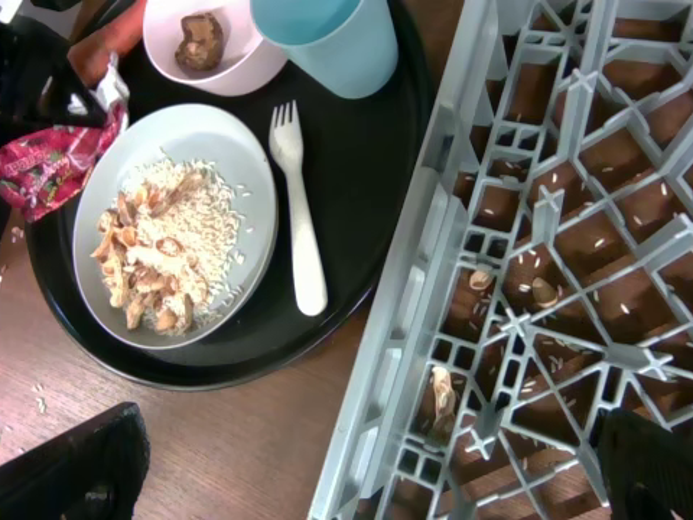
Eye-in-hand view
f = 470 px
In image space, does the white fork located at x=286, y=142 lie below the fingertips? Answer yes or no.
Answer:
no
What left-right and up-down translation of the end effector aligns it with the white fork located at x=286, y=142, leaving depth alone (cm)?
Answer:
left 5.9 cm, then up 0.8 cm
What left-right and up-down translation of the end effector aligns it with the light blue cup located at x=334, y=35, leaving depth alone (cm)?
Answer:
left 1.9 cm, then up 7.6 cm
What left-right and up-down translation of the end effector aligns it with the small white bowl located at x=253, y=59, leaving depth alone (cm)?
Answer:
left 8.0 cm, then up 6.3 cm
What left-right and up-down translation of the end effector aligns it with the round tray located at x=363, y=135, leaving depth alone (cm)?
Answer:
left 0.5 cm, then up 1.4 cm
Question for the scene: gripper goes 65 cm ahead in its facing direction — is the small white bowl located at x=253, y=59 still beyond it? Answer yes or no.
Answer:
no
